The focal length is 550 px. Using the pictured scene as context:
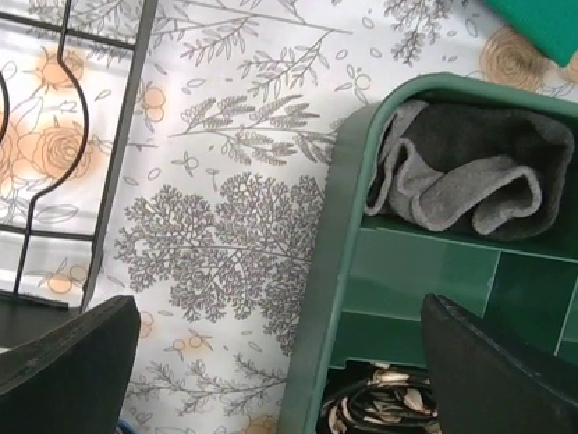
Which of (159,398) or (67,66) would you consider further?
(159,398)

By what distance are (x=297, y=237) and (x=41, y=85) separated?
0.148 metres

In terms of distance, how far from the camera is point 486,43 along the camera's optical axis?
11.55 inches

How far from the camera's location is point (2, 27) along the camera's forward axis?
0.254 m

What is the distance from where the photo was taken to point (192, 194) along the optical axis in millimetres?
282

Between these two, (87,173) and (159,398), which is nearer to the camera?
(87,173)

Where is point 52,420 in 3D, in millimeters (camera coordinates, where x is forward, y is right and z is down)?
(93, -41, 36)

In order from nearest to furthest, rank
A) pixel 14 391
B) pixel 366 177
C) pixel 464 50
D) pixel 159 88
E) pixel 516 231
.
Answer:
pixel 14 391 < pixel 366 177 < pixel 516 231 < pixel 159 88 < pixel 464 50

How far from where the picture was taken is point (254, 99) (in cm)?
27.9

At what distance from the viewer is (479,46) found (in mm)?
293

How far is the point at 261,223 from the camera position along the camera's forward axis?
291 millimetres

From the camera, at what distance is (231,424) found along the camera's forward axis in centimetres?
31.0

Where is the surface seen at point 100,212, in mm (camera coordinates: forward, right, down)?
(253, -87, -2)

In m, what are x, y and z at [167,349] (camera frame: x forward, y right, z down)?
(0.295, -0.066, 0.073)

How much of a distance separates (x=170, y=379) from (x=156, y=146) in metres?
0.127

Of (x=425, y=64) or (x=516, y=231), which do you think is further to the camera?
(x=425, y=64)

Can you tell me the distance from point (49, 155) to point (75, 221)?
0.035m

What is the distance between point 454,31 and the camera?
0.949ft

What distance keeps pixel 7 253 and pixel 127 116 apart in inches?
3.85

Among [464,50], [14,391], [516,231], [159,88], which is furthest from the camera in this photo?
[464,50]

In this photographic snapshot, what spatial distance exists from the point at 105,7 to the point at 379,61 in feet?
0.451

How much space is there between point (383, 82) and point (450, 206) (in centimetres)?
8.4

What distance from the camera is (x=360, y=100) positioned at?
11.33 inches
